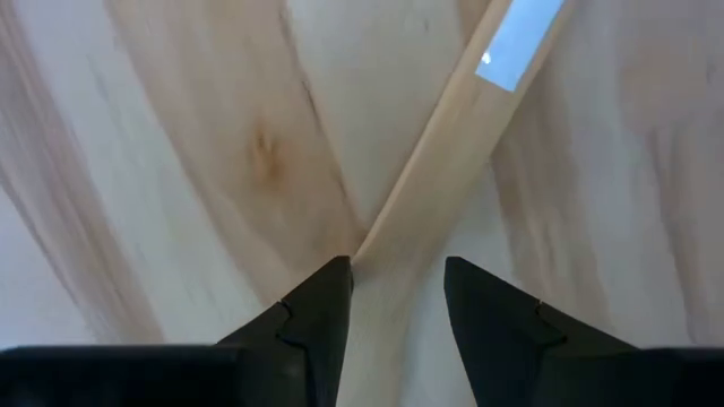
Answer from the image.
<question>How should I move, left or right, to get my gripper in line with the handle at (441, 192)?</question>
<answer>right</answer>
